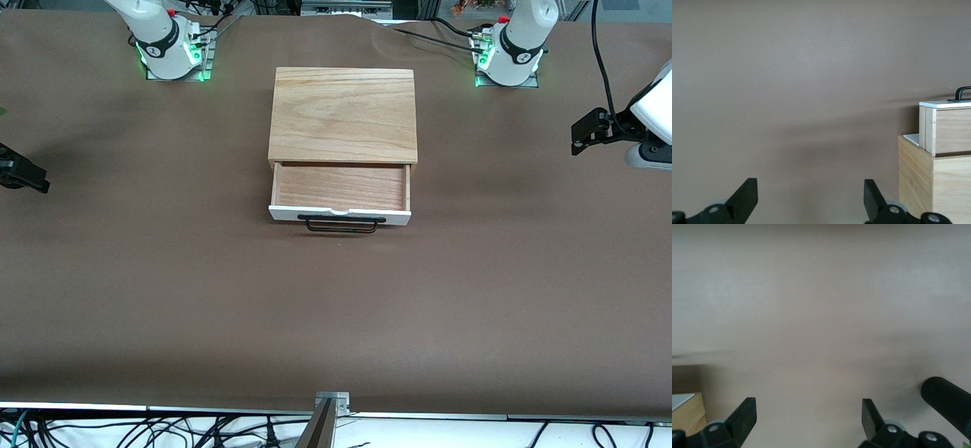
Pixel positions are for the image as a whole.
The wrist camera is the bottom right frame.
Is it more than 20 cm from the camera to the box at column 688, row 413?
Yes

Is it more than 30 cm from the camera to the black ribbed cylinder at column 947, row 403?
Yes

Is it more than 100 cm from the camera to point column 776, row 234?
No

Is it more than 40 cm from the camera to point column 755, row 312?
Yes

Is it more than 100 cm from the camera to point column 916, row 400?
No

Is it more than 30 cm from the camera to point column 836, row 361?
Yes

